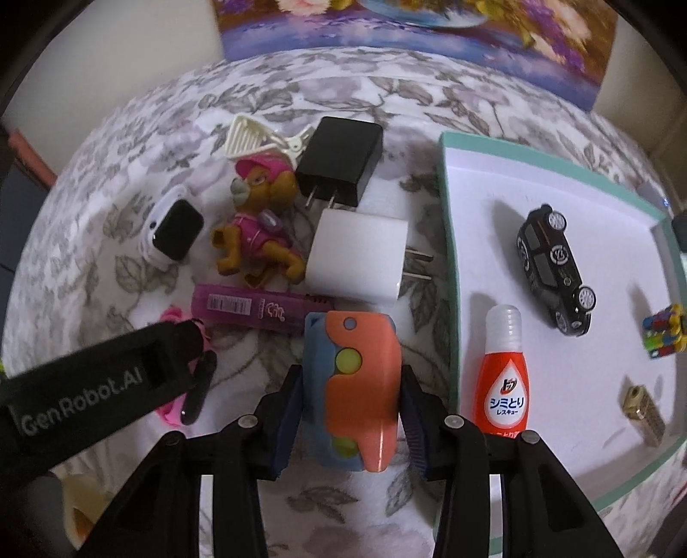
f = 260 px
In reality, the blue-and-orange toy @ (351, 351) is 0.038 m wide.
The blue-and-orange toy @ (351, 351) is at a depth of 0.101 m.
